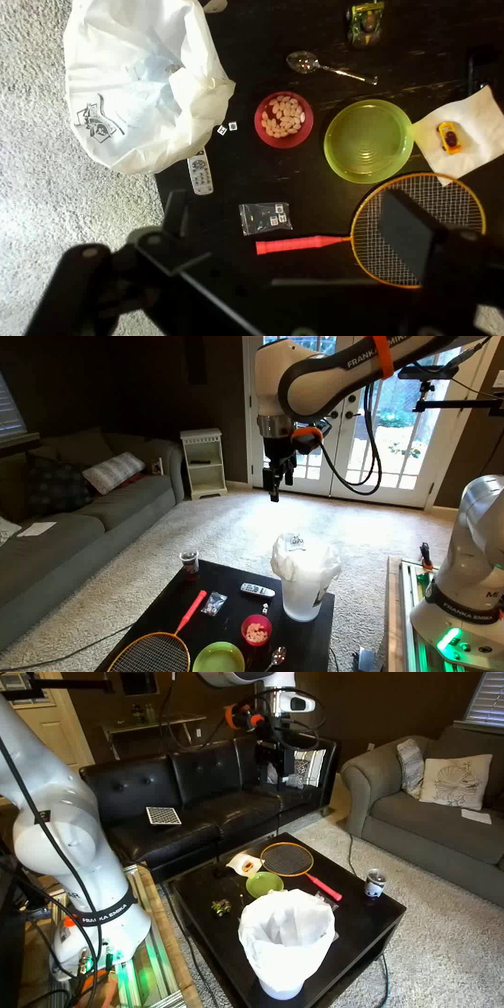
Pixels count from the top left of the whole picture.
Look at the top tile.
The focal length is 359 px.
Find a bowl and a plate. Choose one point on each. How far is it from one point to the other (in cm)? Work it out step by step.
Bowl: at (287, 142), depth ≈ 80.2 cm
Plate: at (367, 140), depth ≈ 78.6 cm
Gap in the image plane ≈ 17.1 cm
Depth gap = 80.2 - 78.6 = 1.6 cm
Distance = √(gap in the image plane² + depth gap²) = √(17.1² + 1.6²) = 17.2 cm
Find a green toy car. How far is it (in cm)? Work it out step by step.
Location: (366, 26)
Edges: (365, 3), (365, 46)
Span in pixels = 46 - 3 = 43 px
Real span ≈ 8.1 cm
Depth = focal length · real span / span in pixels = 359 · 8.1 / 43 = 67.6 cm
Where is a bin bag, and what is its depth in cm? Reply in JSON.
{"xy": [123, 32], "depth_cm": 51.7}
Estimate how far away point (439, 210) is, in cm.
79.4
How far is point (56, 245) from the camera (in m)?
1.509
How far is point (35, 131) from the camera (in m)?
1.370
